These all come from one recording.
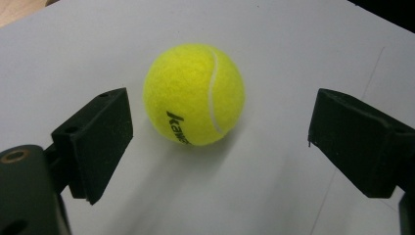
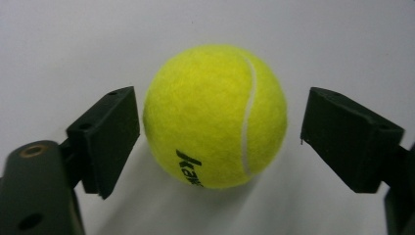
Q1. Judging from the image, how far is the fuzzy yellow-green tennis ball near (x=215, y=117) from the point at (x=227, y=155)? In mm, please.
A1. Around 14 mm, point to point.

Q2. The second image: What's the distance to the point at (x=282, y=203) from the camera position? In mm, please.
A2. Roughly 123 mm from the viewpoint.

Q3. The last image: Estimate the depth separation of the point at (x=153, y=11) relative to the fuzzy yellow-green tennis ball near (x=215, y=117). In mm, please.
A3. The point at (x=153, y=11) sits 100 mm further back.

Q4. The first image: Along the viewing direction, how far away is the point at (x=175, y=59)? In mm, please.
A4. 116 mm.

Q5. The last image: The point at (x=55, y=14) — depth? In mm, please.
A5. Around 154 mm.

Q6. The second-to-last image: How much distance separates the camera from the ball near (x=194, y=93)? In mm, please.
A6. The depth is 110 mm.

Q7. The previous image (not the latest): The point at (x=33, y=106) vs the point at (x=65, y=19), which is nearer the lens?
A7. The closer one is the point at (x=33, y=106).

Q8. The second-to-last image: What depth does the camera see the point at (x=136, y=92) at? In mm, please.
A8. It's roughly 174 mm from the lens.

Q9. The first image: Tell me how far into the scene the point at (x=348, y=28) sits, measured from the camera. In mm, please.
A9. 265 mm.

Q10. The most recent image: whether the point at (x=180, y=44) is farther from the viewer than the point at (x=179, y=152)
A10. yep

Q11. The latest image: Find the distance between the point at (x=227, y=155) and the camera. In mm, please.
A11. 74 mm, roughly.

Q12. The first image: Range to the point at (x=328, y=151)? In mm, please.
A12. Its depth is about 84 mm.

